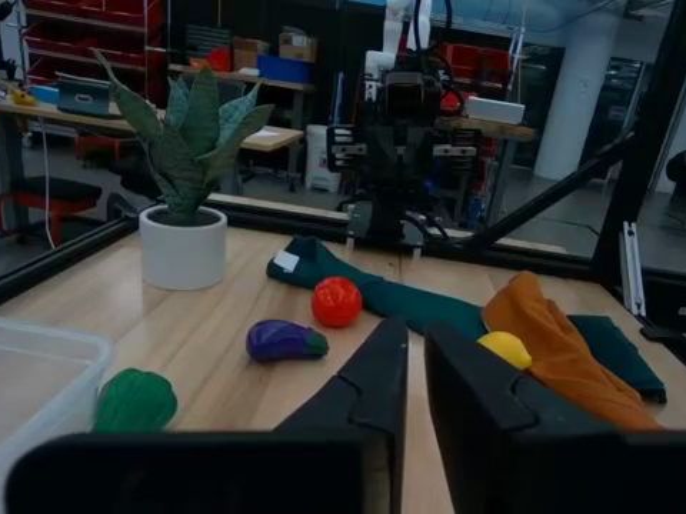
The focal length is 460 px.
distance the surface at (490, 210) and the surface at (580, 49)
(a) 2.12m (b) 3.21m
b

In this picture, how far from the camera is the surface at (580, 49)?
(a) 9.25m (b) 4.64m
b

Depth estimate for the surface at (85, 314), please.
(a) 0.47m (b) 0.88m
a

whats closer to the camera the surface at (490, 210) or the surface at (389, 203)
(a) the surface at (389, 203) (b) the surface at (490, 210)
a

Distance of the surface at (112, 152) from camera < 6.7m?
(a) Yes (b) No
a

